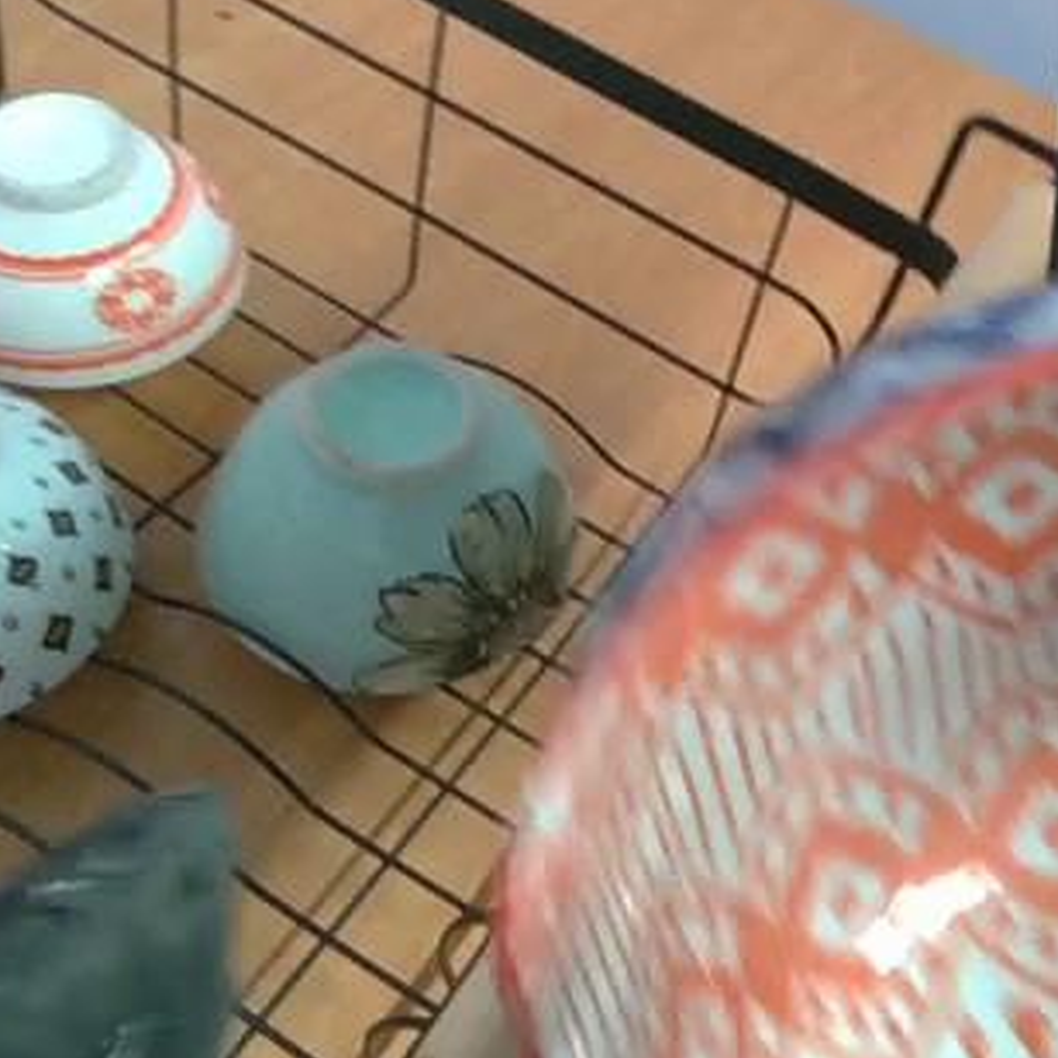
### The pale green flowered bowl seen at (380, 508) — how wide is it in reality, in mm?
Edge to edge, the pale green flowered bowl seen at (380, 508) spans 109 mm.

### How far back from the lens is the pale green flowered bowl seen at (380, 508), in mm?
The pale green flowered bowl seen at (380, 508) lies at roughly 385 mm from the camera.

